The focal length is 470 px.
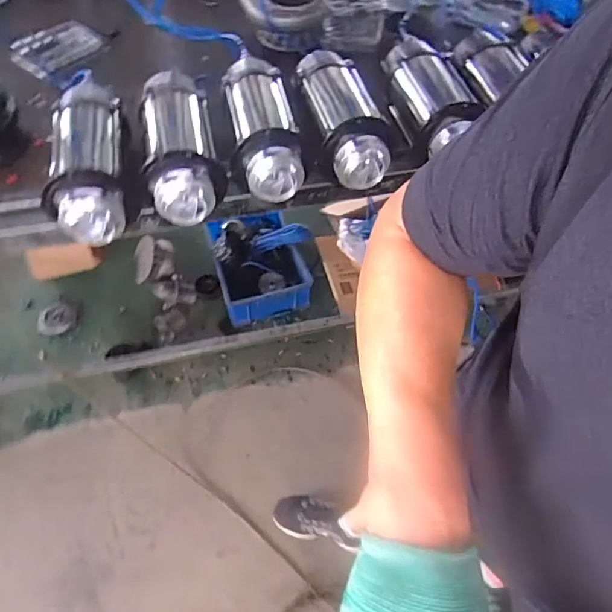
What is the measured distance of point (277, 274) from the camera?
1650 millimetres

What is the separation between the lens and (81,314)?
5.560ft

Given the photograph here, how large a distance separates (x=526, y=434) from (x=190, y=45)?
1.120 meters

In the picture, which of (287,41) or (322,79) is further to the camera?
(287,41)

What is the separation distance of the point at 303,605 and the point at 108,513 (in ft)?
1.869

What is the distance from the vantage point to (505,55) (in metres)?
0.965

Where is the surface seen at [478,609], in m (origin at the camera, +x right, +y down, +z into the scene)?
(0.104, 0.183, 0.284)

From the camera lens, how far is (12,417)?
1475 millimetres

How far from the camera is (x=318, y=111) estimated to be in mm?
911

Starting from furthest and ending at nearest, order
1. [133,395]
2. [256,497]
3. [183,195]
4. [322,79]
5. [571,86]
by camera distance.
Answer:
[133,395] > [256,497] > [322,79] > [183,195] > [571,86]

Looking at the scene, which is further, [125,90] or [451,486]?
[125,90]

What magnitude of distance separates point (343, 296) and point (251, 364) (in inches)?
15.25

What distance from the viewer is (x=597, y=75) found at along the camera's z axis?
0.214m

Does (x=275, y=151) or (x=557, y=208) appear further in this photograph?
(x=275, y=151)

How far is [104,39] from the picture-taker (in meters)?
1.143

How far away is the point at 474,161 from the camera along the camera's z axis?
0.305 metres

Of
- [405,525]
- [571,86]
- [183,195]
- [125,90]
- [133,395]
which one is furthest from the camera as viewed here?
[133,395]

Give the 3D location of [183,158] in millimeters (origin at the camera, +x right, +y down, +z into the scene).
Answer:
(-192, -232, 742)

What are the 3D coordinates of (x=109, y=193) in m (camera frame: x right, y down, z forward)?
(-0.310, -0.178, 0.745)

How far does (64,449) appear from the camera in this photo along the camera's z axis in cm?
139.6

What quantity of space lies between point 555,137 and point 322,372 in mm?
1365

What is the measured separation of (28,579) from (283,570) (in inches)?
26.93

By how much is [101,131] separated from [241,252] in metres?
0.821
